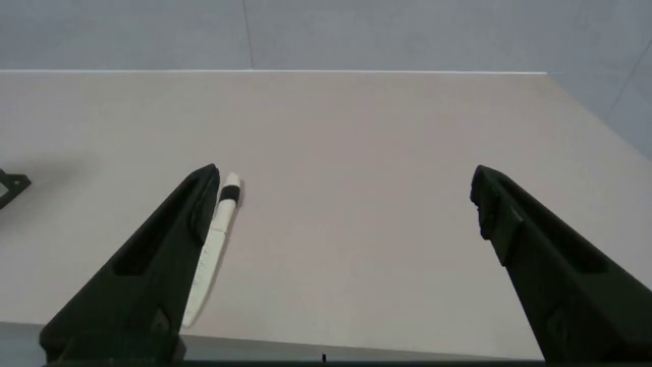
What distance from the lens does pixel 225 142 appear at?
1.424 feet

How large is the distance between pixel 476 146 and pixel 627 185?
168 mm

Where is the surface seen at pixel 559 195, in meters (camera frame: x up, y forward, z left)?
(-0.014, 0.367, -0.263)

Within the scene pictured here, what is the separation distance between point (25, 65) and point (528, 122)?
88.4 cm

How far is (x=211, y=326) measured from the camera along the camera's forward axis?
0.882 feet

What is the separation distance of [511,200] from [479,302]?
218 millimetres

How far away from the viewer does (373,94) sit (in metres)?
0.517

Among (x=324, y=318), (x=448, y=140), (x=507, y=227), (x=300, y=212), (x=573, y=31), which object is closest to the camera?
(x=507, y=227)

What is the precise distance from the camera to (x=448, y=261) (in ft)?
1.009

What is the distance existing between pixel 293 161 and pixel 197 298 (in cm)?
18.9

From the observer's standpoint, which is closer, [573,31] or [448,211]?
[448,211]

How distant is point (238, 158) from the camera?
41.1 centimetres

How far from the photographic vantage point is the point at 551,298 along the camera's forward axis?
8.0cm

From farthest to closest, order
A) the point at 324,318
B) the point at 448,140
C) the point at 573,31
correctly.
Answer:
1. the point at 573,31
2. the point at 448,140
3. the point at 324,318

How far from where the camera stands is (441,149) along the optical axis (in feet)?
1.382

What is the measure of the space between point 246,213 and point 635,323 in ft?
1.045

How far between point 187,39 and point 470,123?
0.582 m

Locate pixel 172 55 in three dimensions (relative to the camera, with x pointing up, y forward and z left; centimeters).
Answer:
(26.9, 70.1, 31.9)

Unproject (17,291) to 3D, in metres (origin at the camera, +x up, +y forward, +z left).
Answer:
(-0.095, 0.292, 0.268)

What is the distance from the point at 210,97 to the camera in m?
0.515

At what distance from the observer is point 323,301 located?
0.283m

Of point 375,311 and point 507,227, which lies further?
point 375,311
